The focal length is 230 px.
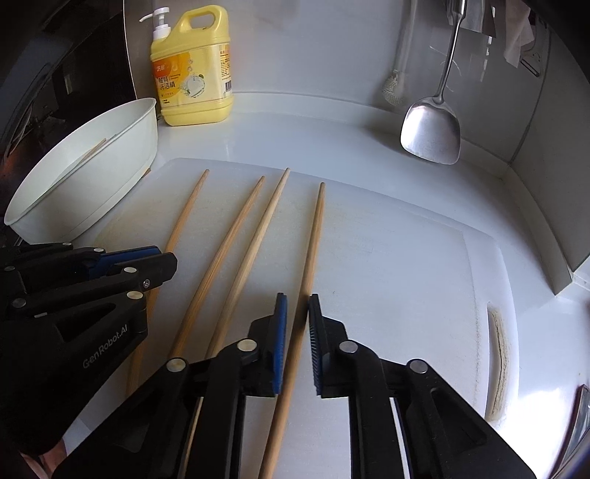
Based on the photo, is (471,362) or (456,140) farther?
(456,140)

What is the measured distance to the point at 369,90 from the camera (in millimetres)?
290

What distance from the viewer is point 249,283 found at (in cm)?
13.8

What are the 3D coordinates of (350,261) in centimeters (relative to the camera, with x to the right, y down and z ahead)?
(3.7, 0.7, 15.3)

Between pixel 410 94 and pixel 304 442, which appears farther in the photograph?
pixel 410 94

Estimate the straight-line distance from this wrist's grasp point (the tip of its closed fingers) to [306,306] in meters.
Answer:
0.007

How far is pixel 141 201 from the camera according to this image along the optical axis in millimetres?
186

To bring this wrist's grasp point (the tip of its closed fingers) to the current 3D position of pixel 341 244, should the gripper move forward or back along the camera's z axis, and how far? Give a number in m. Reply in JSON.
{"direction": "forward", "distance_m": 0.032}

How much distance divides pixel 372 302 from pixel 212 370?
4.09 inches

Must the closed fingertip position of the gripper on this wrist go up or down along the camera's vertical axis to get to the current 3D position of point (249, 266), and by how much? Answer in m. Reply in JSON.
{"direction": "up", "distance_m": 0.027}

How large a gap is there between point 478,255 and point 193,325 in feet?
0.785

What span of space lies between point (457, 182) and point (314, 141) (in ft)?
0.698

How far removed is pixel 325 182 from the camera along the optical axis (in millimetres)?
203

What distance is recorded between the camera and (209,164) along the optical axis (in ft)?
0.732

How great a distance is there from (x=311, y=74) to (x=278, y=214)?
29.3 centimetres

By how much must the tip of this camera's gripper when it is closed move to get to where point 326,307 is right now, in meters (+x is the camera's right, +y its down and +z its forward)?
(0.017, -0.003, 0.002)

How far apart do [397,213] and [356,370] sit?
157 millimetres

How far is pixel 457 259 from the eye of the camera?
159 millimetres

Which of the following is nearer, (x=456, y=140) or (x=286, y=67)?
(x=456, y=140)

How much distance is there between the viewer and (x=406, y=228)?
0.577 feet

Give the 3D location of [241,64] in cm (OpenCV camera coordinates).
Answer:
(-9.7, -33.2, 29.2)

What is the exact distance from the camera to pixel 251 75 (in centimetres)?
30.9

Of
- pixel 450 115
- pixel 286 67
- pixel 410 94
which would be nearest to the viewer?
pixel 450 115

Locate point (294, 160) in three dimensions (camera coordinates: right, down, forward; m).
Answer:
(-0.002, -0.103, 0.244)

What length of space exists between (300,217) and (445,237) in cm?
13.2

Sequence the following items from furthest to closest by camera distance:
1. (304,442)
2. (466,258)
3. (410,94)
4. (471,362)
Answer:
(410,94) > (466,258) > (471,362) > (304,442)

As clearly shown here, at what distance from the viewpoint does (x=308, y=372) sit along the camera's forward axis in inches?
4.26
